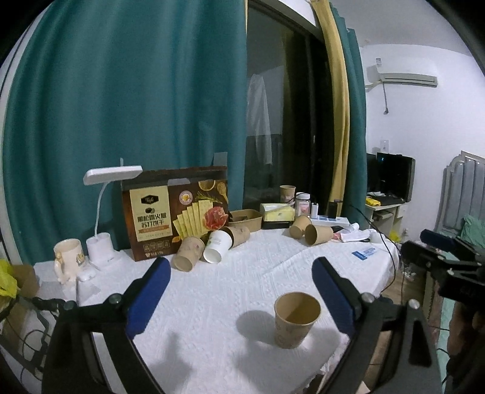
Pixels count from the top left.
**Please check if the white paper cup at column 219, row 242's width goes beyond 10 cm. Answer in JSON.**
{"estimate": false}

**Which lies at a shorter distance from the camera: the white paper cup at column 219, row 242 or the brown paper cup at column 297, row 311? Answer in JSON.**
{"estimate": "brown paper cup"}

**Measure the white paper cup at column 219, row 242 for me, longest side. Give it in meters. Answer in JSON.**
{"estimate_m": 0.099}

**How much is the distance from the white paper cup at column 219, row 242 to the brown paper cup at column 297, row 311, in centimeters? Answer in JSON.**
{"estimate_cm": 29.6}

